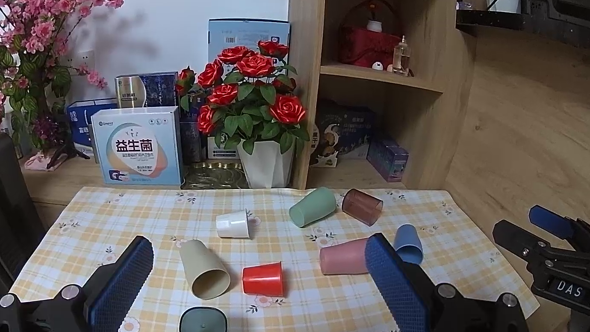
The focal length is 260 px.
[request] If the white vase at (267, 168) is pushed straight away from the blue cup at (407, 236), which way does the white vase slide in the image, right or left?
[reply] left
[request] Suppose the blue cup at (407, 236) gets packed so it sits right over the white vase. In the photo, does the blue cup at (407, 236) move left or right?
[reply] left
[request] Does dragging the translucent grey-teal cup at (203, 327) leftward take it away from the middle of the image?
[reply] yes
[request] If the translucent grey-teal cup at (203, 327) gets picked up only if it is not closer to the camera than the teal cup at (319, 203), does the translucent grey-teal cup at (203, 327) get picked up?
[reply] no
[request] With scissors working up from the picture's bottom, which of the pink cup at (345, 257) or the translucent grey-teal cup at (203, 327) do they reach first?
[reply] the translucent grey-teal cup
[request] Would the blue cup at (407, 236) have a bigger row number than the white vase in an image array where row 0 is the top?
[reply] yes
